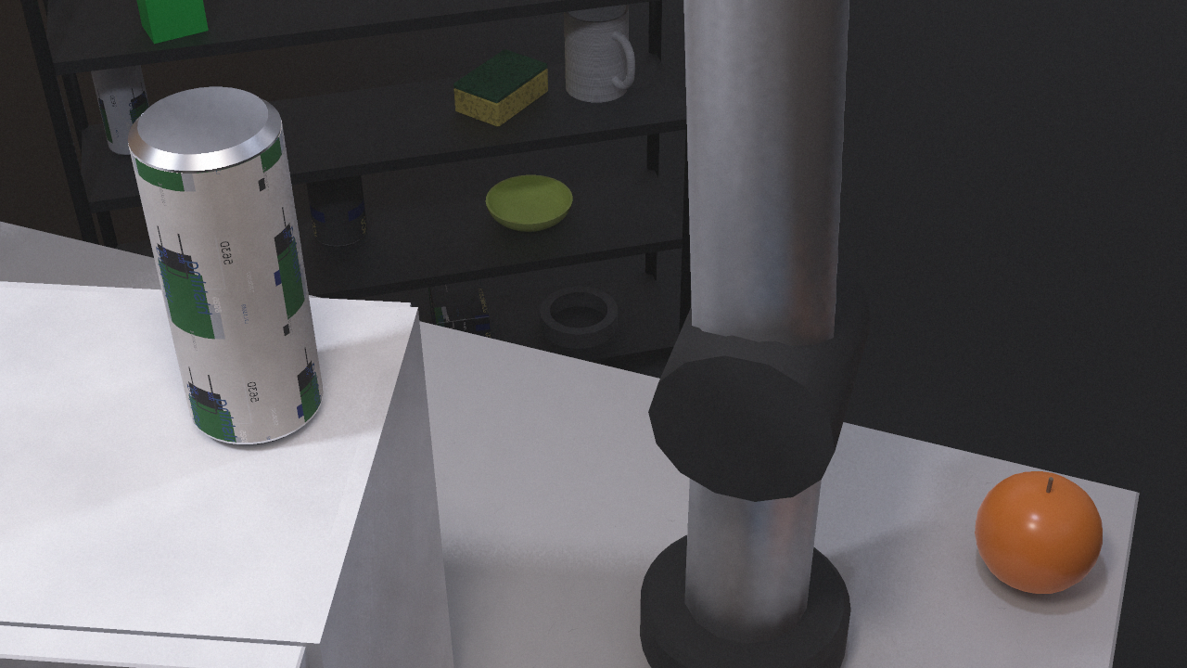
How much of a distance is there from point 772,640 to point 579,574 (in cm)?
13.6

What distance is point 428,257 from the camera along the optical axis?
6.278ft

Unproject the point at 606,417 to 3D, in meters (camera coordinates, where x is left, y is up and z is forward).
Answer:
(-0.009, -0.055, 1.036)

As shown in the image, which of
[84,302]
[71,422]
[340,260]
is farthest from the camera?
[340,260]

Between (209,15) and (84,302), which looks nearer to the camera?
(84,302)

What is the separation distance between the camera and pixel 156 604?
0.553 meters

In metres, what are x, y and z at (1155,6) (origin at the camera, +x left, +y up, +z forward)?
(-0.995, 0.581, 2.792)

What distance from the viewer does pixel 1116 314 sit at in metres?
2.113

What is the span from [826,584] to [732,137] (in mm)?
322

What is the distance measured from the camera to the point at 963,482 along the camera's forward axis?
0.986 metres

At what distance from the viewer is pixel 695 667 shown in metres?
0.834

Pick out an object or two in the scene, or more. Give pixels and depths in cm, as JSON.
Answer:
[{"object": "can", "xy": [229, 262], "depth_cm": 55.7}]

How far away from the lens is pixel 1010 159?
241.0 centimetres

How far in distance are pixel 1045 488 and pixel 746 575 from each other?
19.6 cm

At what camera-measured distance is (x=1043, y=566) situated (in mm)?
877

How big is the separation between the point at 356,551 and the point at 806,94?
10.02 inches

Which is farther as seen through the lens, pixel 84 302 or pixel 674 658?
pixel 674 658

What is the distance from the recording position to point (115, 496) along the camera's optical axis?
59.5cm
